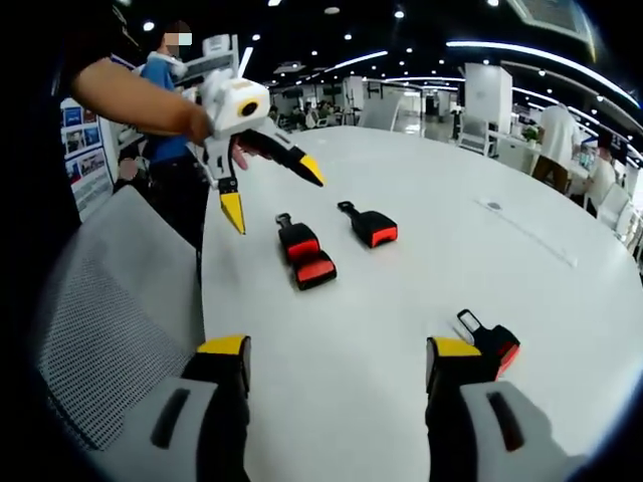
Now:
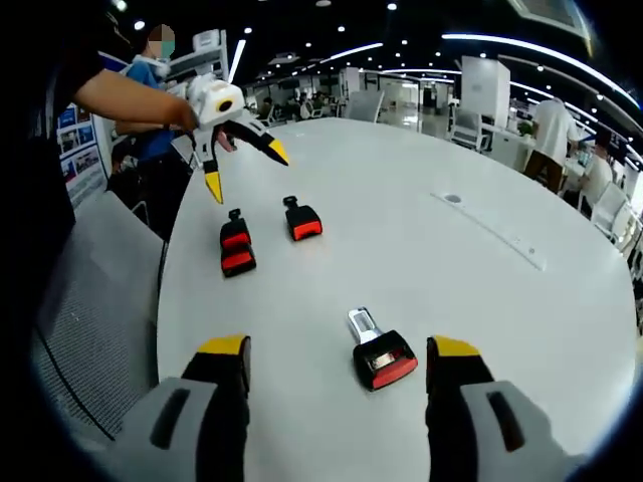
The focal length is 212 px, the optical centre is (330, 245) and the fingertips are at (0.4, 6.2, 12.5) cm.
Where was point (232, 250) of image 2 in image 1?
[301, 259]
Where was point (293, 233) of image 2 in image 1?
[369, 239]
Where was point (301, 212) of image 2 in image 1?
[372, 218]
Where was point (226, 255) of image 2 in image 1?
[298, 265]
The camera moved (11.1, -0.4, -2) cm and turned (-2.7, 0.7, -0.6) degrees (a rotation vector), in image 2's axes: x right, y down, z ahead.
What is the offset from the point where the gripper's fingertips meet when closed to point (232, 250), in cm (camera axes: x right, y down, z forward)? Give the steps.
In image 1: (301, 259)
Lens distortion: too large to triangulate
Estimated depth ≈ 29.0 cm
Right of the camera ≈ -14.4 cm
Down from the camera ≈ 0.7 cm
Offset = (right, down, depth) - fingertips = (-14.4, 0.7, 29.0) - (0.4, 6.2, 12.5) = (-14.8, -5.5, 16.5) cm
Would the fingertips close on that exact spot? no
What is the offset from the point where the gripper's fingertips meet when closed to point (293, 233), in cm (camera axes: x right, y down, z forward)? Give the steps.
In image 1: (369, 239)
Lens distortion: small
Corrected for the turn = (369, 239) rotated by (2.7, -0.7, 0.6) degrees = (367, 229)
Parallax in x = 367 - 293 = 74 px
Pixels from centre = 367 - 330 = 37 px
Depth = (focal length * move right - pixels from centre * move ahead) / parallax = (212 * 11.1 - 37 * (-2)) / 74 = (2353.2 - (-74)) / 74 = 2427.2 / 74 = 32.8 cm
Right of the camera = (x - centre x) * depth / focal length = (293 - 330) * 32.8 / 212 = -5.7 cm
Down from the camera = (y - centre y) * depth / focal length = (233 - 245) * 32.8 / 212 = -1.9 cm
Offset = (right, down, depth) - fingertips = (-5.7, -1.9, 32.8) - (0.4, 6.2, 12.5) = (-6.1, -8.1, 20.3) cm
Would the fingertips close on that exact spot? no
